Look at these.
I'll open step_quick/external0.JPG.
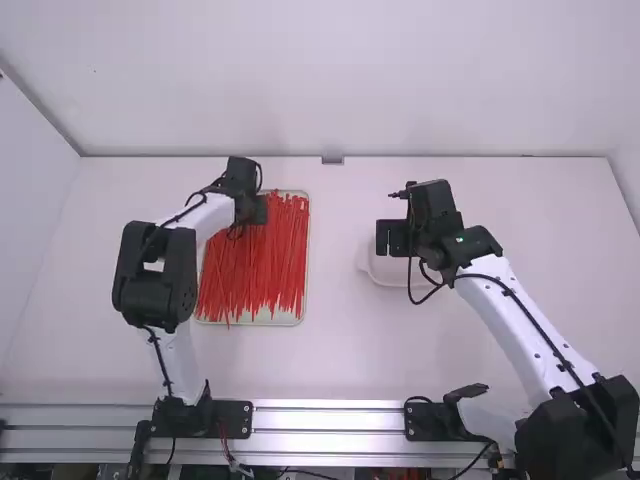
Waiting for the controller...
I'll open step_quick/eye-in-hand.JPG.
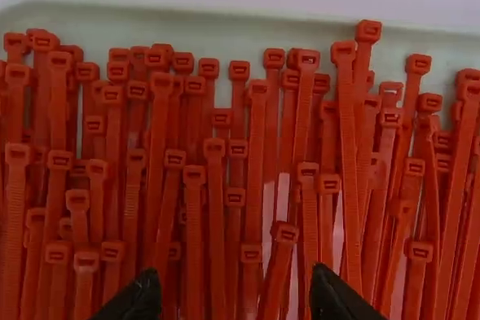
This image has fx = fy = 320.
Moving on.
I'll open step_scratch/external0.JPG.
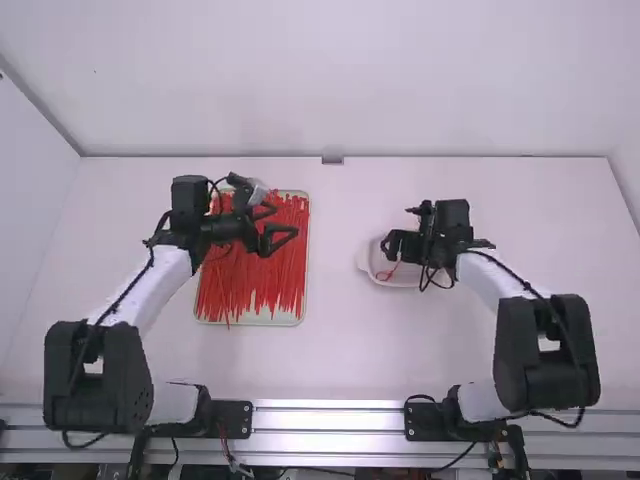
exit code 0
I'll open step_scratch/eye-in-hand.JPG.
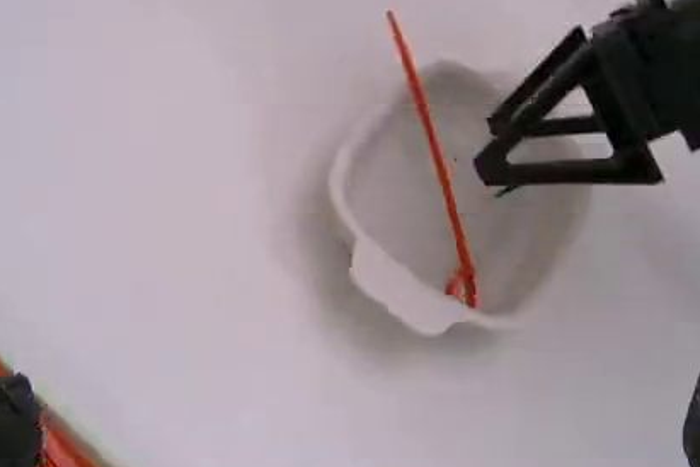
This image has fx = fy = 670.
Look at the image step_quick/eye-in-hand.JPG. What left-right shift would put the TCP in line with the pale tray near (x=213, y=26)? Roughly 1.1 cm left for the pale tray near (x=213, y=26).
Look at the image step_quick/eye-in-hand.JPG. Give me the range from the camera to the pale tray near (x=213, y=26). Maybe 14.4 cm.
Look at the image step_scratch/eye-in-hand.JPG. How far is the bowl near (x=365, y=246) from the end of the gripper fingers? The bowl near (x=365, y=246) is 24.2 cm away.
